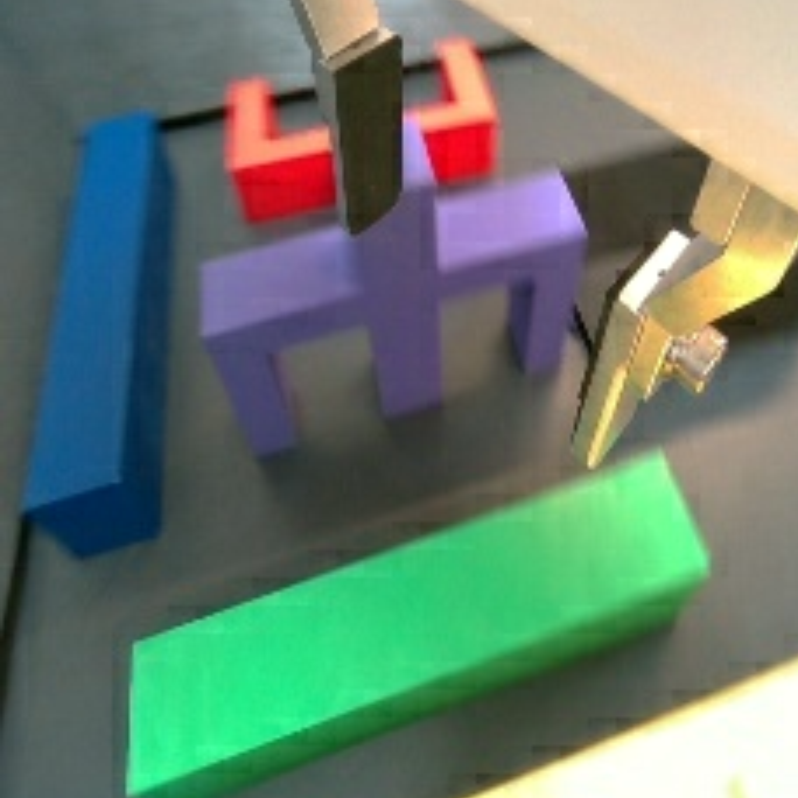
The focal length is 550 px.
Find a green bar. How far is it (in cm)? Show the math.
Pixel: (222, 705)
Edges: (131, 736), (693, 530)
Size in the image = sqrt((693 - 131)**2 + (736 - 530)**2) = 599 px
True size ~ 19.7 cm
Depth = focal length * true size / size in the image = 550 * 19.7 / 599 = 18.1 cm
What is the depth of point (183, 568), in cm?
23.7
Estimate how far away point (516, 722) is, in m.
0.20
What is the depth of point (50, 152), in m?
0.34
